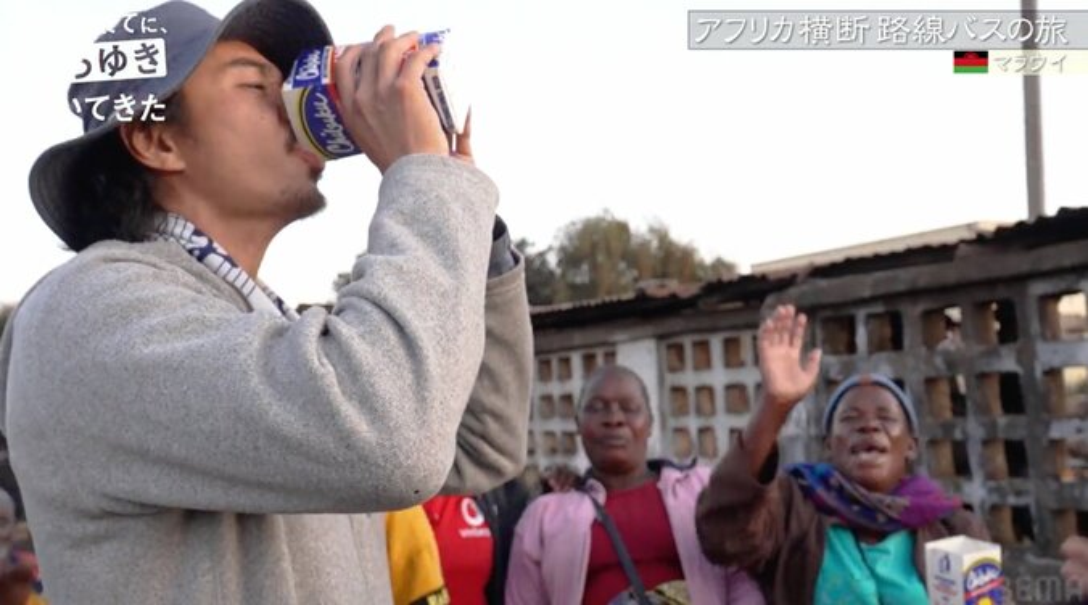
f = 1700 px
Along its longest axis, the drink carton seen at x=325, y=103 measures 0.17 m.
The camera's distance to the purple scarf comes out to 3.55 m.
